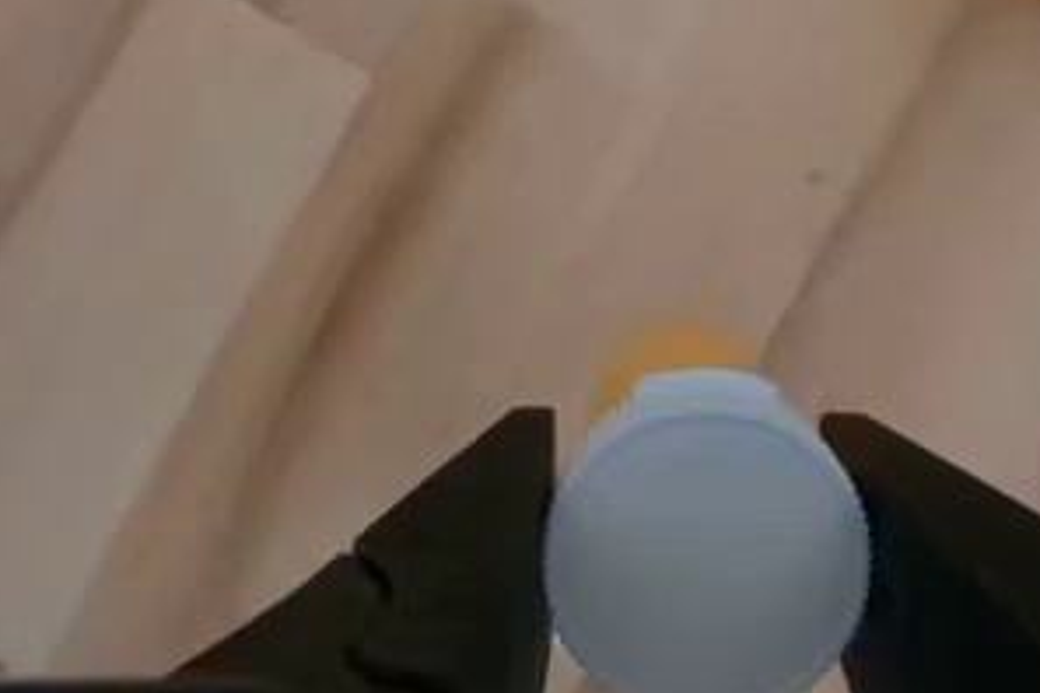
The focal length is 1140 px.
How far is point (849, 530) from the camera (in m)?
0.089
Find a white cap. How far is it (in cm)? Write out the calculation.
Position in the image: (709, 526)
Opposite edges: (591, 439), (824, 671)
Span in pixels = √((824 - 591)² + (671 - 439)²) = 329 px
Physical span ≈ 2.6 cm
Depth = focal length × physical span / span in pixels = 1140 × 2.6 / 329 = 9.0 cm
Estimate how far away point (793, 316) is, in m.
0.229
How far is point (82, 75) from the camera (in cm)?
20.3
